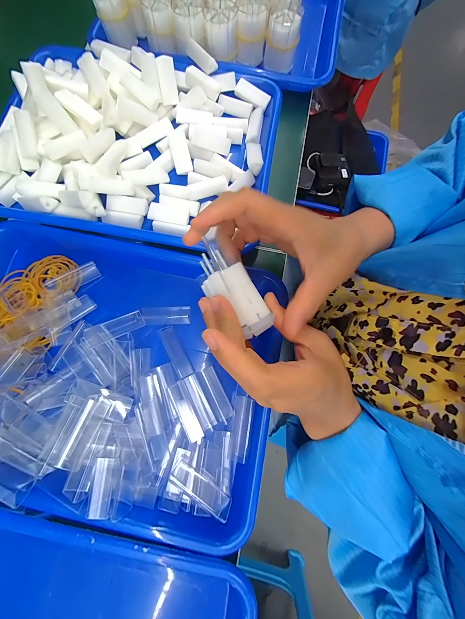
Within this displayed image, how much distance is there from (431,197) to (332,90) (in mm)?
1496

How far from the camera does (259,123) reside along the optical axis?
30.7cm

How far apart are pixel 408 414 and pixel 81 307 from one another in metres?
0.306

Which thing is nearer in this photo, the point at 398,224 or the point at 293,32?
the point at 398,224

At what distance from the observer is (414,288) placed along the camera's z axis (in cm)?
20.4

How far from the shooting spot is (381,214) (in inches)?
9.12

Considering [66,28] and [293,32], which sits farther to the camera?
[66,28]

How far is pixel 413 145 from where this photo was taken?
661mm

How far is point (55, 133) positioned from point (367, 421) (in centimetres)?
43.6

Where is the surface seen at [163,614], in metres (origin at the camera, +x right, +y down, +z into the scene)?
(-0.061, 0.258, 0.236)

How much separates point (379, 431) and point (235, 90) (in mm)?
400

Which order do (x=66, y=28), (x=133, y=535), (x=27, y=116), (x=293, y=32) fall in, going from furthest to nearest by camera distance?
(x=66, y=28) → (x=293, y=32) → (x=27, y=116) → (x=133, y=535)

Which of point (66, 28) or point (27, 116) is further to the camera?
point (66, 28)

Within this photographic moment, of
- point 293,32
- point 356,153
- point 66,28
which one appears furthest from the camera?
point 66,28

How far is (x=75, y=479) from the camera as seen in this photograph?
216 millimetres

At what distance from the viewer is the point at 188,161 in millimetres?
283

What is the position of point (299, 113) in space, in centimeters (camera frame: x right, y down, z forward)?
(9.3, -27.7, 33.3)

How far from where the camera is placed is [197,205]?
279 mm

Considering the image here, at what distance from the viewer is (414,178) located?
0.241 m

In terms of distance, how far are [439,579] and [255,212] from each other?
28.3cm

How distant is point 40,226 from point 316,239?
284 millimetres

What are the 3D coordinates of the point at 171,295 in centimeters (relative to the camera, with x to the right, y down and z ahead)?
(-6.9, -1.8, 27.5)

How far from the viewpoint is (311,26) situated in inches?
14.82
